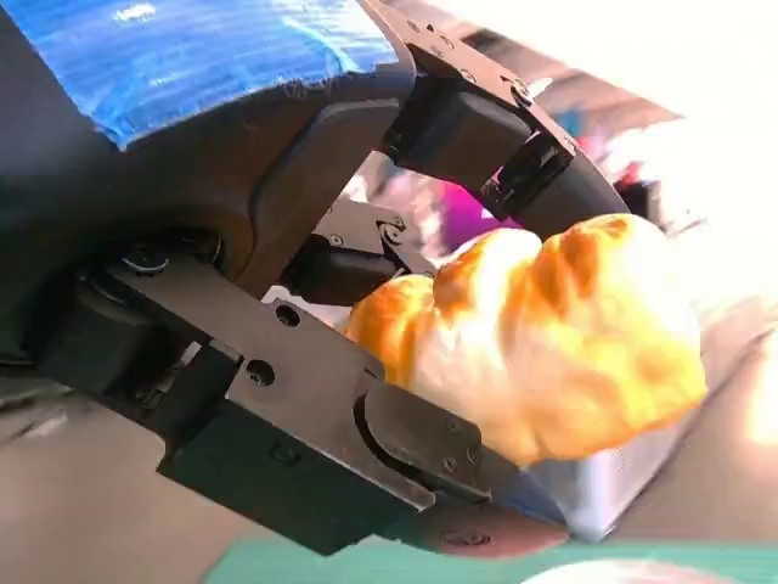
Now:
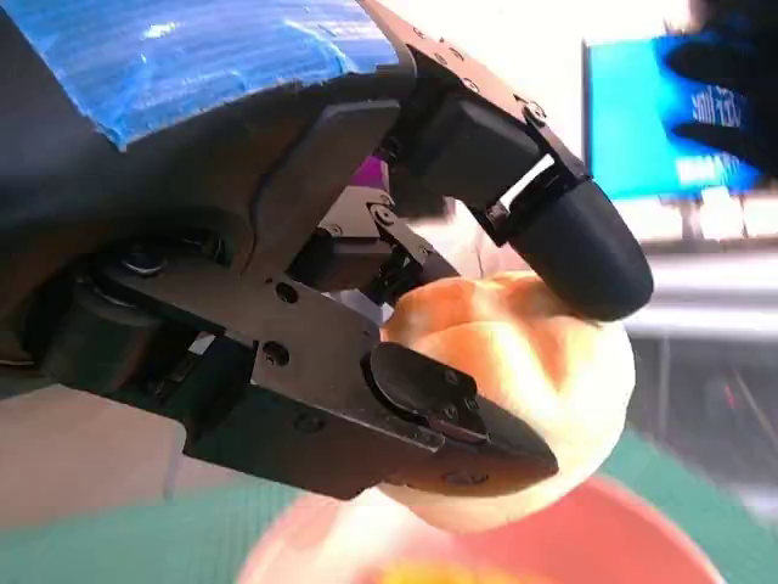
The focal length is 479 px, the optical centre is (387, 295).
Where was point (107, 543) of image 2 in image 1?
[324, 566]
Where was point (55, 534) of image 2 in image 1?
[287, 546]
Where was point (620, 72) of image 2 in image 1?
out of view
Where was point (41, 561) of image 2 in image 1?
[278, 567]
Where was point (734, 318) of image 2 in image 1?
out of view
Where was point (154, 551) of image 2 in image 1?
out of view
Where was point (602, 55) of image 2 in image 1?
out of view
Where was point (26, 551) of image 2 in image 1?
[268, 555]
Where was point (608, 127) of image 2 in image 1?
out of view
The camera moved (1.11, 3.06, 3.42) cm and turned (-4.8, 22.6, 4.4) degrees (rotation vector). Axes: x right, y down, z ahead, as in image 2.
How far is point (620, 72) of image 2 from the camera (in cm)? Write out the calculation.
In image 1: out of view, so can't triangulate
Estimated depth: about 88.1 cm
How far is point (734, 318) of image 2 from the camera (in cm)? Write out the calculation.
In image 1: out of view, so can't triangulate
Estimated depth: about 80.6 cm
